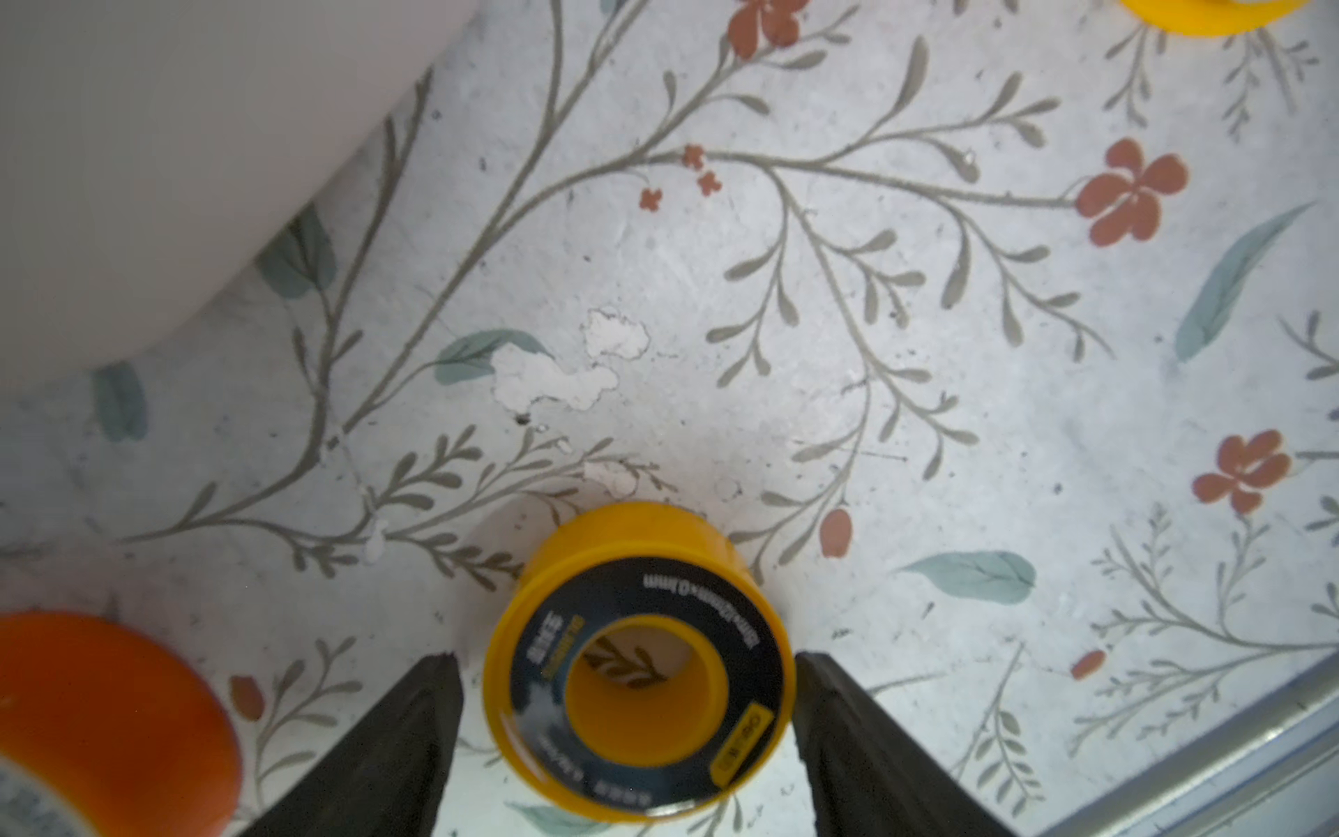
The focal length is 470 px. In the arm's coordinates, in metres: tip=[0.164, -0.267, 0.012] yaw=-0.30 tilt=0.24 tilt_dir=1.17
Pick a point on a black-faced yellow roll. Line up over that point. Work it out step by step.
Black-faced yellow roll: pixel (641, 667)
Going straight down, the gripper lands at: (637, 656)
Gap right in the picture: about 0.002 m
Gap up in the picture: about -0.002 m
Picture right, in the arm's axes = (cos(yaw), sin(yaw)) = (cos(-0.30), sin(-0.30)) = (0.955, -0.296)
Picture up, in the arm's axes = (-sin(yaw), cos(yaw)) = (0.296, 0.955)
Move = gap right * picture right + gap up * picture up = 0.002 * (0.955, -0.296) + (-0.002) * (0.296, 0.955) = (0.001, -0.003) m
New position = tip + move = (0.164, -0.267) + (0.001, -0.003) = (0.165, -0.270) m
Distance to move = sqrt(0.001^2 + (-0.003)^2) = 0.003 m
Lined up to begin with (within 0.02 m)? 0.003 < 0.02, so yes
